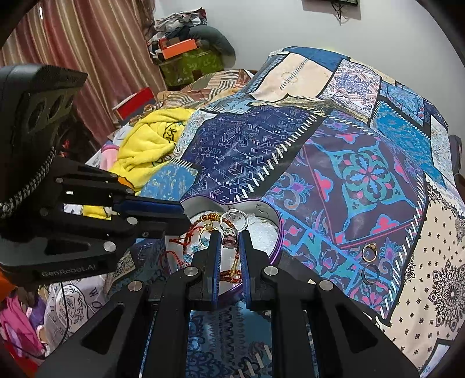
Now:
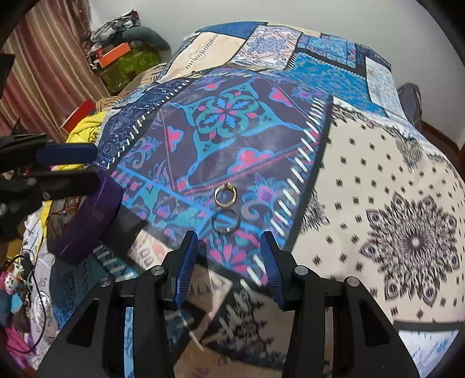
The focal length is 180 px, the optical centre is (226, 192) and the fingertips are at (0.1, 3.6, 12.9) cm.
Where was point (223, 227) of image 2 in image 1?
[370, 278]
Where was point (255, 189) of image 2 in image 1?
[384, 249]
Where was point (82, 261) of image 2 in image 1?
[226, 308]
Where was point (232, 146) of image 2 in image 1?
[374, 211]
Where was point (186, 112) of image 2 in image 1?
[332, 160]
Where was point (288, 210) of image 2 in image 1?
[399, 267]
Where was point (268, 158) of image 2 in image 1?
[395, 227]
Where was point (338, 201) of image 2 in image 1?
[421, 263]
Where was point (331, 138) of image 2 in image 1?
[427, 216]
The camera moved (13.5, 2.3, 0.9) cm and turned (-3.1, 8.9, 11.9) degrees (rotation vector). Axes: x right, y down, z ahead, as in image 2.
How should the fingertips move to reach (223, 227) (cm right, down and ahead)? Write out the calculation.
Same point in image 1: (370, 278)
Lens distortion: too large to triangulate
Estimated depth ≈ 13.4 cm
Right of the camera = (x - centre x) * depth / focal length = (223 - 226) * 13.4 / 180 = -0.2 cm
Down from the camera = (y - centre y) * depth / focal length = (227 - 192) * 13.4 / 180 = 2.6 cm
From the fingertips = (right, down, depth) - fingertips = (-0.2, 2.6, 13.4) - (0.1, 3.6, 12.9) = (-0.3, -1.0, 0.5) cm
Between the fingers? maybe
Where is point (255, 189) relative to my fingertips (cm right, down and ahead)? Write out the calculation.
Same point in image 1: (384, 249)
Lens distortion: too large to triangulate
Estimated depth ≈ 14.8 cm
Right of the camera = (x - centre x) * depth / focal length = (255 - 226) * 14.8 / 180 = 2.4 cm
Down from the camera = (y - centre y) * depth / focal length = (189 - 192) * 14.8 / 180 = -0.2 cm
From the fingertips = (right, down, depth) - fingertips = (2.4, -0.2, 14.8) - (0.1, 3.6, 12.9) = (2.3, -3.8, 1.9) cm
Between the fingers? no
